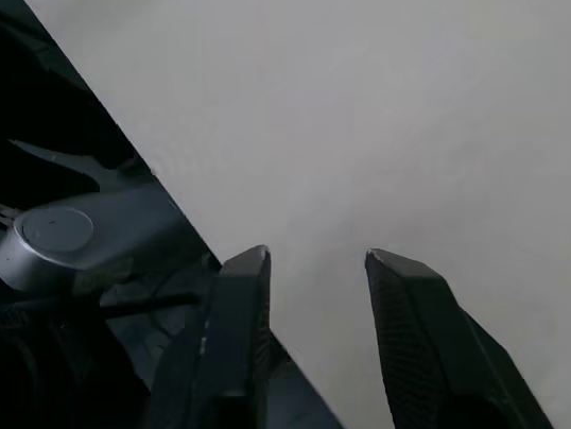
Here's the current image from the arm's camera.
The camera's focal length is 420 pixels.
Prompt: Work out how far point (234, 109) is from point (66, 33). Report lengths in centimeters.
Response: 14.6 centimeters.

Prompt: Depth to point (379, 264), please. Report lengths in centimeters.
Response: 9.0 centimeters.

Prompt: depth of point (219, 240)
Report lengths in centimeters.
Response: 17.0 centimeters.

